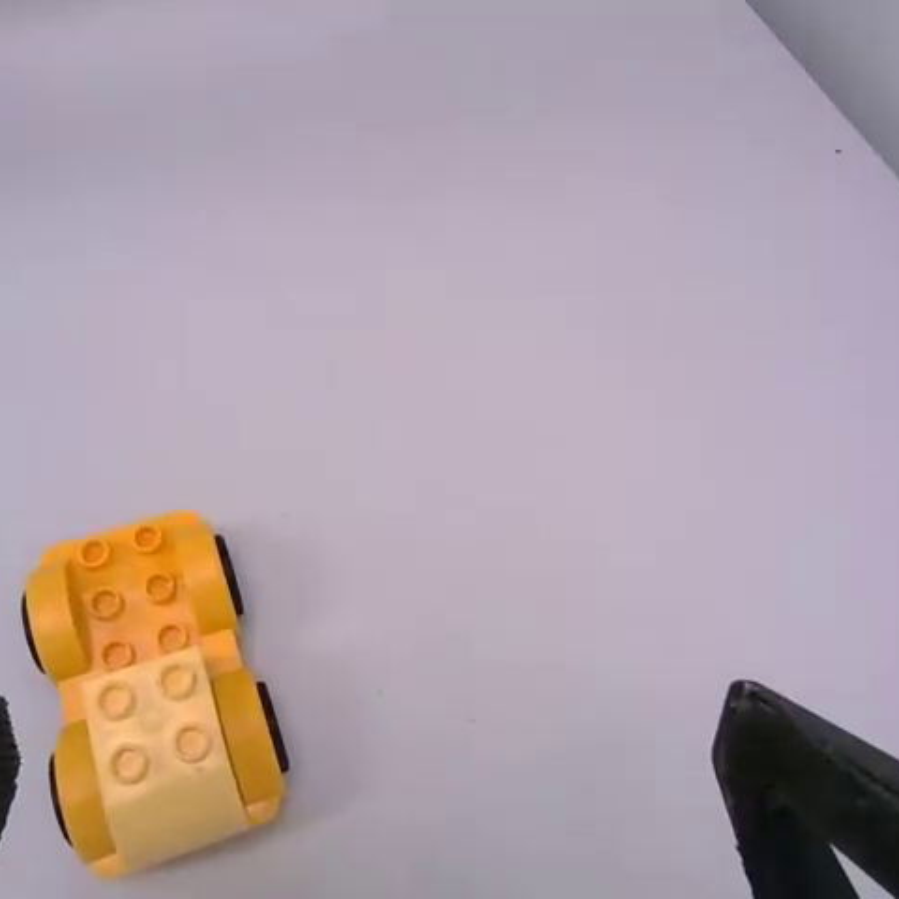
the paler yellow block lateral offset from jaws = Left 50 millimeters
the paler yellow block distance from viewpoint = 185 millimeters
